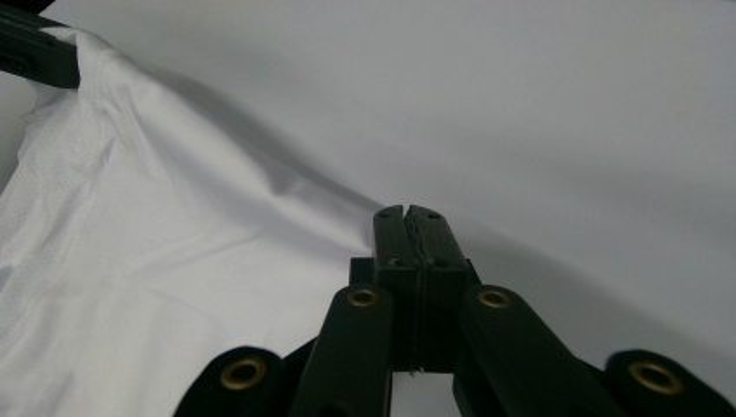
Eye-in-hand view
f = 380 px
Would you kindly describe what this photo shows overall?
A black gripper with its jaws closed reaches in from the bottom of the view, in front of a plain pale background. On the left, a piece of white fabric hangs in soft folds, with a dark gripper-like tip holding its upper corner. The lighting is fairly dim, and soft shadows fall across the background.

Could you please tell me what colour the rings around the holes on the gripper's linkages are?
Brass or gold

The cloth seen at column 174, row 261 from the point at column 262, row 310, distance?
Looks like 0.060m.

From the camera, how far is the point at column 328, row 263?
Roughly 0.134m.

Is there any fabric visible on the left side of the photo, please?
Yes, there is fabric on the left side.

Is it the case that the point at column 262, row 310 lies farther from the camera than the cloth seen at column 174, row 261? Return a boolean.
False

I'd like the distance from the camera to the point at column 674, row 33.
Estimated at 0.161m.

